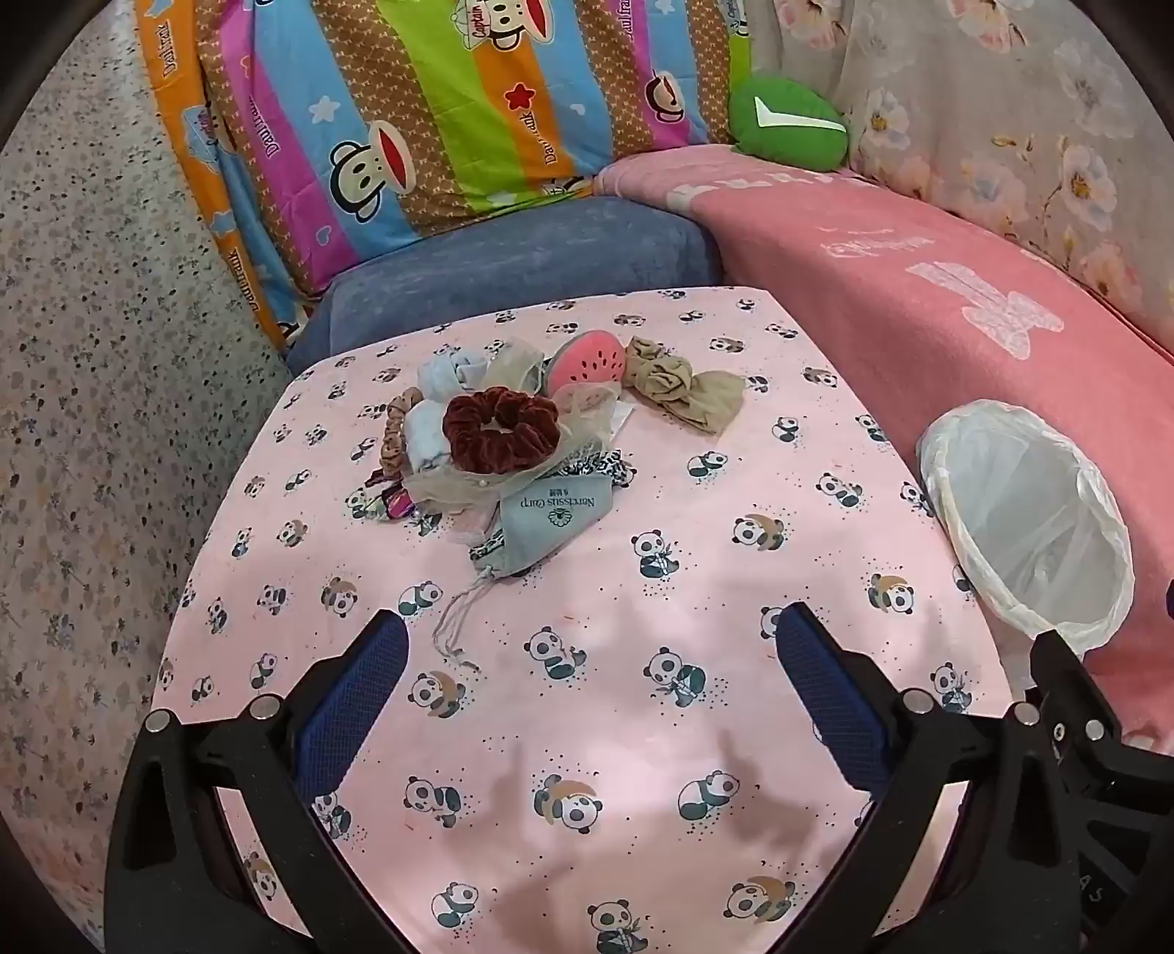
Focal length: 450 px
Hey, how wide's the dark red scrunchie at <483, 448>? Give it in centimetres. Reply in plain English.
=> The true width of the dark red scrunchie at <483, 448> is 7.6 centimetres.
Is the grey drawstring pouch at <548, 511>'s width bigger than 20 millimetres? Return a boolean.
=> True
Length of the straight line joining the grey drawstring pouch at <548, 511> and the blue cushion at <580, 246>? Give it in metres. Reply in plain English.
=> The distance separating the grey drawstring pouch at <548, 511> and the blue cushion at <580, 246> is roughly 0.615 metres.
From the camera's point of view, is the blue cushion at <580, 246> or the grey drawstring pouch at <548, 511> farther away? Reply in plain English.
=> Of the grey drawstring pouch at <548, 511> and the blue cushion at <580, 246>, the more distant from the viewpoint is the blue cushion.
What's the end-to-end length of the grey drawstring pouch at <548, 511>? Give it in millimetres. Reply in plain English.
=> At its longest, the grey drawstring pouch at <548, 511> measures roughly 107 millimetres.
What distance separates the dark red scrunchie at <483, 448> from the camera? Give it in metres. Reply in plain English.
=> The z-distance from the camera to the dark red scrunchie at <483, 448> is 0.293 metres.
